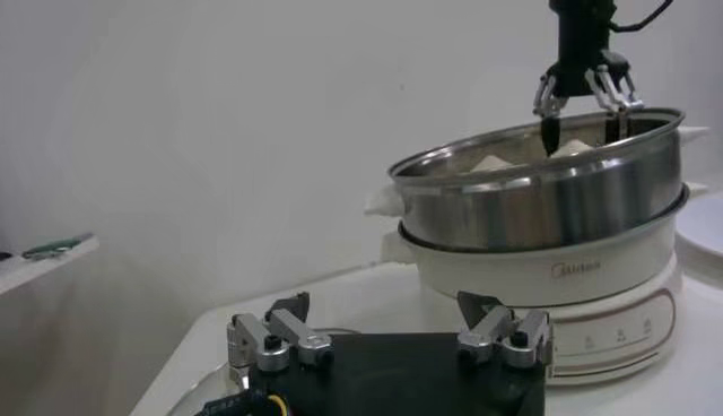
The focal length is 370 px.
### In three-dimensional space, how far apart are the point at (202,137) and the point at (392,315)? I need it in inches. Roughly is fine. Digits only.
19

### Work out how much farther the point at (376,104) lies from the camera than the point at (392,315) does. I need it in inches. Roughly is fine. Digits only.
6

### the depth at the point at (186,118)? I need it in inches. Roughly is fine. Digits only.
27

